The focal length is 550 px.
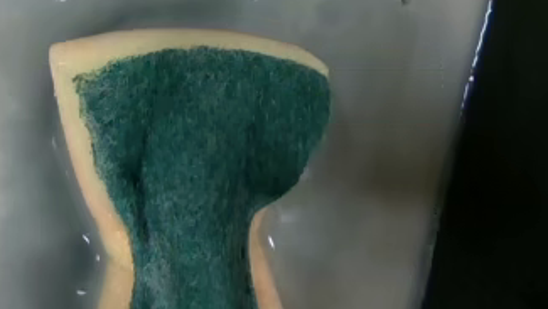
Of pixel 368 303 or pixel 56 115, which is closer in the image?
pixel 56 115

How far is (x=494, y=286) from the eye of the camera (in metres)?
0.133

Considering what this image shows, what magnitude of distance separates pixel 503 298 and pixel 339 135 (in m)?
0.053

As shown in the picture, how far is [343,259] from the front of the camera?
0.145 m

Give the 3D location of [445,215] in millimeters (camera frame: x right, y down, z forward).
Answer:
(45, 16, 149)

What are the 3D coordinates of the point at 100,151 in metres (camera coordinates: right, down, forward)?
(-0.032, -0.001, 0.099)

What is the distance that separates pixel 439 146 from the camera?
14.7 cm

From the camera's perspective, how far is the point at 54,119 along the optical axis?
0.118 m

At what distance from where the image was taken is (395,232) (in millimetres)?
148

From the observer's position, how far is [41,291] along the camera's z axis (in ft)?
0.408

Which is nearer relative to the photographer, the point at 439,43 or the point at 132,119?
the point at 132,119

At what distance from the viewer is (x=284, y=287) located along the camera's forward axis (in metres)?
0.142

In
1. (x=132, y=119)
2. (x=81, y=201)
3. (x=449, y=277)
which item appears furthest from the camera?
(x=449, y=277)

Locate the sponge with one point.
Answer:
[196,198]

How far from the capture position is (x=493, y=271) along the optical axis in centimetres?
13.4

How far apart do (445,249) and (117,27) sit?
10.0cm

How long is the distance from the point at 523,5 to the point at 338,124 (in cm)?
5.3

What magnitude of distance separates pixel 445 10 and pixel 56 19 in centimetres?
9.4
